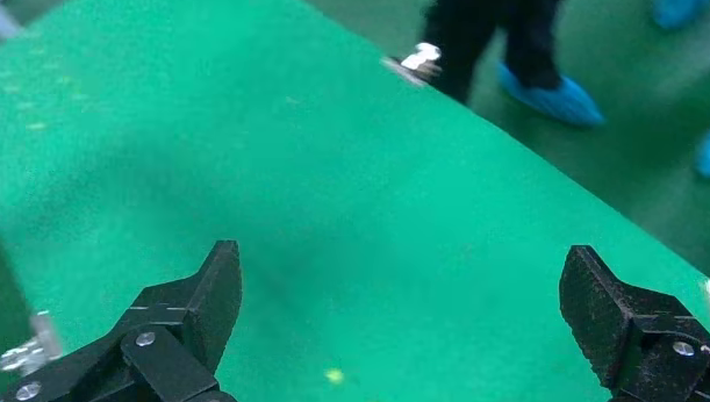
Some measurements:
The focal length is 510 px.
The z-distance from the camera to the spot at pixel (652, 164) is 1278 mm.
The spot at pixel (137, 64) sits 852 mm from the camera.
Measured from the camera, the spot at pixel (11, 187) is 797 mm away.
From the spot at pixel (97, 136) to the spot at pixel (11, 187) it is 155 mm.
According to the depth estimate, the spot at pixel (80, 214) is 725 mm from the camera.
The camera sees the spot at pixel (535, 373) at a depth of 458 mm.
